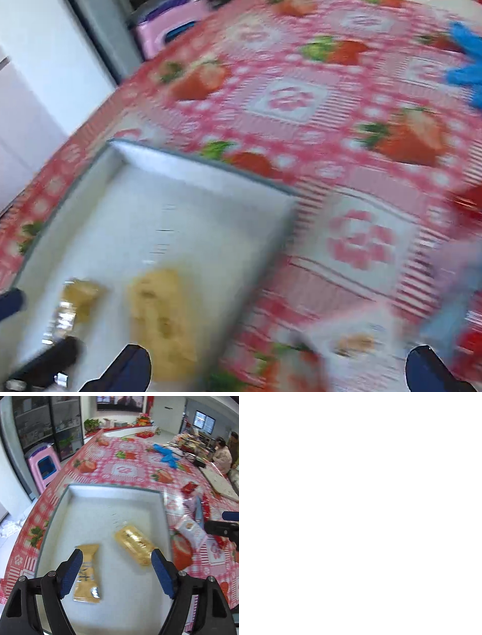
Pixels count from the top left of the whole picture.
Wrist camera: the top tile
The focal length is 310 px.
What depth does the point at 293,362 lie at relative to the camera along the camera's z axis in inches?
6.46

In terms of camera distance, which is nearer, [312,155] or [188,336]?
[188,336]

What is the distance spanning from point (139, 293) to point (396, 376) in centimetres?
17.1

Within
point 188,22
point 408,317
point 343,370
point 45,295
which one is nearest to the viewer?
point 343,370

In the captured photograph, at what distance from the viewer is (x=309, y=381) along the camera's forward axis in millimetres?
155

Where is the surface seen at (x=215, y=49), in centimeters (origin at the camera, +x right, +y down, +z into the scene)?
(-3.8, -19.7, 38.3)

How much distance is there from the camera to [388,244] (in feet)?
0.63

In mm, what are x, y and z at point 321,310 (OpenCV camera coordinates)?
(50, 70, 178)

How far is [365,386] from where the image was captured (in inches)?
5.12

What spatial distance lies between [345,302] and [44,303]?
26.2 cm

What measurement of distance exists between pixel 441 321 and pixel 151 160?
0.842 ft

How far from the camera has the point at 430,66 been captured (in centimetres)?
29.9

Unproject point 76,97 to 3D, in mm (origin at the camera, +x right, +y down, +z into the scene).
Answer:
(-630, -403, 1041)

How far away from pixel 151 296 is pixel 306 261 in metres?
0.11

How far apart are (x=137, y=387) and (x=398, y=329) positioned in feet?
0.48

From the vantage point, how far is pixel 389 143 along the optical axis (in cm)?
24.1

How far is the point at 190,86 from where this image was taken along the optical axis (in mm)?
359

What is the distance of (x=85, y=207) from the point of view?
0.918ft

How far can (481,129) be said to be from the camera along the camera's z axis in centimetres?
23.0

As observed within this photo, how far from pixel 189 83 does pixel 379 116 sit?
0.724 feet

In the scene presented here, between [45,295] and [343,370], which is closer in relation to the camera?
[343,370]

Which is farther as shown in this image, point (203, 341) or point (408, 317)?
point (203, 341)

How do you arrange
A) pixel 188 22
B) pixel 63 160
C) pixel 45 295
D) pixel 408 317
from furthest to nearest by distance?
pixel 188 22, pixel 63 160, pixel 45 295, pixel 408 317
